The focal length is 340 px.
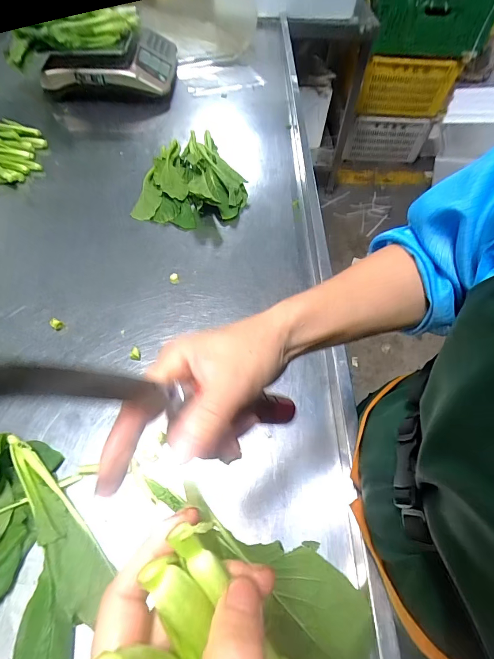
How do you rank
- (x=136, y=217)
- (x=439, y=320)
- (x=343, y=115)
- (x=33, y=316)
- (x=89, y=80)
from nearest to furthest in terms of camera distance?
(x=439, y=320), (x=33, y=316), (x=136, y=217), (x=89, y=80), (x=343, y=115)

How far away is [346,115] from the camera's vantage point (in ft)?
6.857

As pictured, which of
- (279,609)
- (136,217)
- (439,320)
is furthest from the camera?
(136,217)

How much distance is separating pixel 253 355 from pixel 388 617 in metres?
0.344

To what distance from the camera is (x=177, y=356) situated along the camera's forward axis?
20.3 cm

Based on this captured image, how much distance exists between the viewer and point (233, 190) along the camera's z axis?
0.737 m

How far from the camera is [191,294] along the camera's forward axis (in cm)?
61.1

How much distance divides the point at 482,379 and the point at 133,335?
0.482 meters

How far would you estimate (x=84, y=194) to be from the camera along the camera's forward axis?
81.8 centimetres

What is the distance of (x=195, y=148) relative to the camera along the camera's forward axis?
0.849 metres

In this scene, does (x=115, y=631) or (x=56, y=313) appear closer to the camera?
(x=115, y=631)

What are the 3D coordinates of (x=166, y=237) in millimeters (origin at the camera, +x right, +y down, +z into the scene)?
(-164, -187, 705)

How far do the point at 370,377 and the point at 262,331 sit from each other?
40.8cm

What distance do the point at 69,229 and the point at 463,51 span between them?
250.0cm

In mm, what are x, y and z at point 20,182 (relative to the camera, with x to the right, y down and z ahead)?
(-526, -340, 801)

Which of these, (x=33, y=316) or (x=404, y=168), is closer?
(x=33, y=316)

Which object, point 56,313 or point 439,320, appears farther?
point 56,313

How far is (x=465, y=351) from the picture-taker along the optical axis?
0.233m

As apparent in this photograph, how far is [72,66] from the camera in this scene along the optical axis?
0.994 metres

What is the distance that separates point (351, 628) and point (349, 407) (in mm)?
235

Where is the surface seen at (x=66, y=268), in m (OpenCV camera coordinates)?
(-0.345, -0.116, 0.657)

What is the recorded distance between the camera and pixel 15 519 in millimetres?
404

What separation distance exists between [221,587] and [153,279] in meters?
0.559
